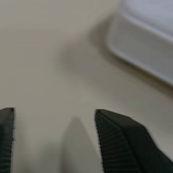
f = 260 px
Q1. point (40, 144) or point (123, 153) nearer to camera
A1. Point (123, 153).

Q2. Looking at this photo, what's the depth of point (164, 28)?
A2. 12.5 cm.

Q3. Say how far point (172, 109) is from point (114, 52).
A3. 4.3 cm.

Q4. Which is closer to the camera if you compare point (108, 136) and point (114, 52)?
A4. Point (108, 136).

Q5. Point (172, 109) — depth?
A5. 14.2 cm.

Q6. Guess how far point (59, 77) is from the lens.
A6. 14.0 cm.

